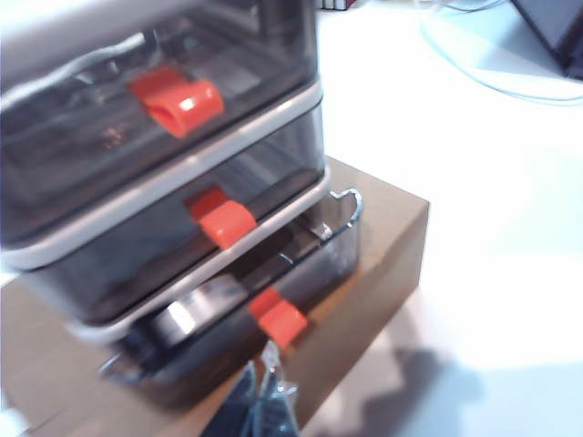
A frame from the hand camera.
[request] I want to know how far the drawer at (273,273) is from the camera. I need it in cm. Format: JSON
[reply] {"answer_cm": 18.8}
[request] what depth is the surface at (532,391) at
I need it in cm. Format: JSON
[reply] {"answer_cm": 25.6}
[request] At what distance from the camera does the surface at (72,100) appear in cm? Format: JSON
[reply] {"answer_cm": 10.5}
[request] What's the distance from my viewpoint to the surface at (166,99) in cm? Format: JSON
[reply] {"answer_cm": 11.8}
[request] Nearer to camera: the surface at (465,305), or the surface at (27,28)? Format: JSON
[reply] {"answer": "surface at (27,28)"}
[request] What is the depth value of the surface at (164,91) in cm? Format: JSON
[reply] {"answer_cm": 11.9}
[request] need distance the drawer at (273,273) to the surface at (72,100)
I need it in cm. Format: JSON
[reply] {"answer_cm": 10.9}
